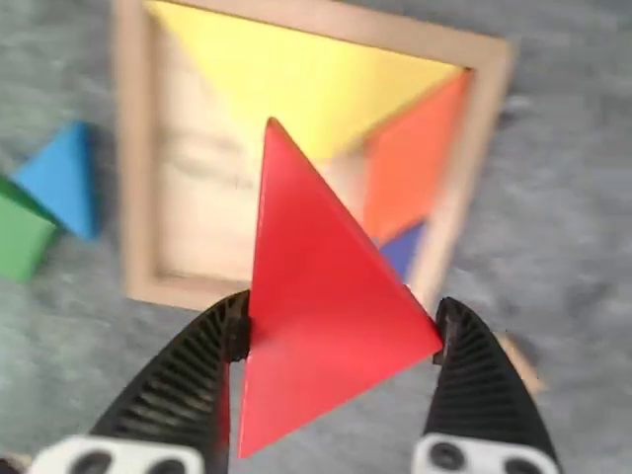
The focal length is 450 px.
Query: Distance of the spot at [216, 373] relative to the yellow triangle located at [296, 79], in meters? Roughly is fine.
Result: 0.10
Query: What's the as-the-crow-flies distance from the tray located at [134, 177] to the large red triangle located at [316, 295], in meters? Roughly is fine.
Result: 0.10
Query: Where along the depth axis is the tray located at [134, 177], counting from the camera, in meters? Roughly is fine.
Result: 0.17
Query: Which is the more faraway one, the large red triangle located at [316, 295] or the yellow triangle located at [296, 79]?
Result: yellow triangle
Query: What's the extra depth of the spot at [126, 289] beyond the spot at [248, 340], in meters? Roughly is fine.
Result: 0.08
